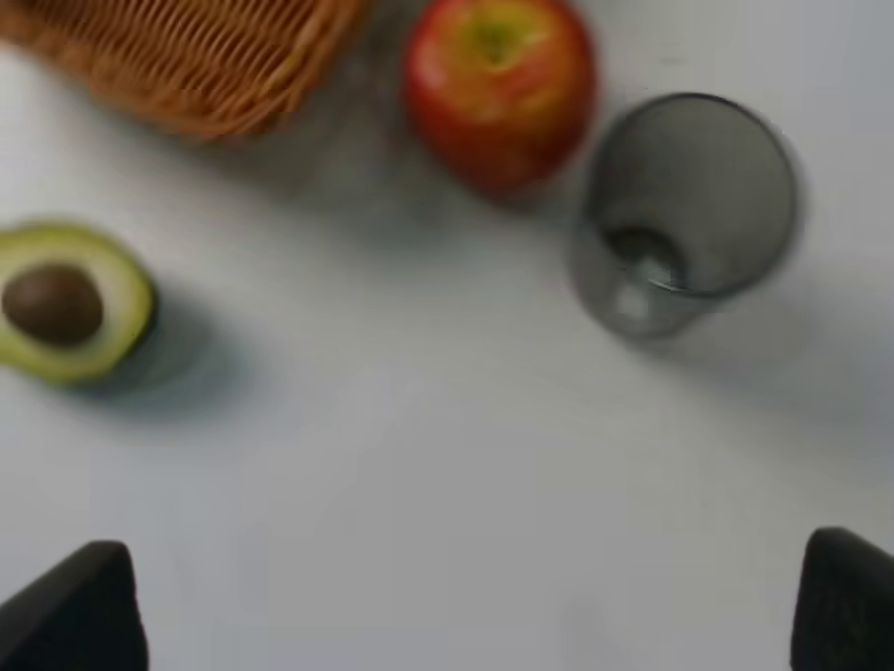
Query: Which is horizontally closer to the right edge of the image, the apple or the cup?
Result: the cup
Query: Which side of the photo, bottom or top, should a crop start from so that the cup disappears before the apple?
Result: bottom
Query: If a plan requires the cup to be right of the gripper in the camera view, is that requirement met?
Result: yes
